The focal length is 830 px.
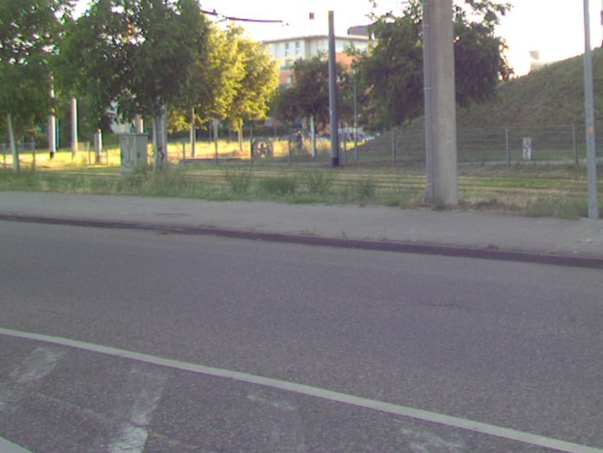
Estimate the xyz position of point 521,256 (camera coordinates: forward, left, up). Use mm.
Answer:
(10091, -2707, -359)

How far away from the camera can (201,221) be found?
14.9 meters

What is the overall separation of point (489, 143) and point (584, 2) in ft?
91.9

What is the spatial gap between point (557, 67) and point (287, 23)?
62.0 feet

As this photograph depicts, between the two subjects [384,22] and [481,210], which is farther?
[384,22]

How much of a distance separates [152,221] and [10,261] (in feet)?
15.0

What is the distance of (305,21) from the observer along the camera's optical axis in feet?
97.7

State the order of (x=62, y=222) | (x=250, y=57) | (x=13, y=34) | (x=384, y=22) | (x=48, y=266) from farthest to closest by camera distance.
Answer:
(x=250, y=57), (x=384, y=22), (x=13, y=34), (x=62, y=222), (x=48, y=266)

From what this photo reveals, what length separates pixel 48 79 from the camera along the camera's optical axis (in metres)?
26.6

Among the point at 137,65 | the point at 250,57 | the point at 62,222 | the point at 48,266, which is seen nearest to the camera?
the point at 48,266

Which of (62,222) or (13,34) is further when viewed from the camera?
(13,34)

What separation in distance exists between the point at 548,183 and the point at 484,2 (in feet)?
37.4

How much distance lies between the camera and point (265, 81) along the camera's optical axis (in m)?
58.4

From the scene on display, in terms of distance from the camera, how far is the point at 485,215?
45.5 feet

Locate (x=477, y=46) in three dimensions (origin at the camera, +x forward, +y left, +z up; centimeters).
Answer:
(3067, -675, 665)

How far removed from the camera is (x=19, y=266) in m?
10.4

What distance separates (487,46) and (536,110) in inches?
460

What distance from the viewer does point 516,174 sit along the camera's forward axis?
26643 mm

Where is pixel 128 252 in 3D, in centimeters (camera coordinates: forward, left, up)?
(1171, 231, -32)

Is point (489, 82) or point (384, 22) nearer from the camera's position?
point (489, 82)

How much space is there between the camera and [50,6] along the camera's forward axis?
2813 centimetres

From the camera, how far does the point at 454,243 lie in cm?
1094

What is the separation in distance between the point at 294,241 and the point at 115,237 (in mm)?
3056
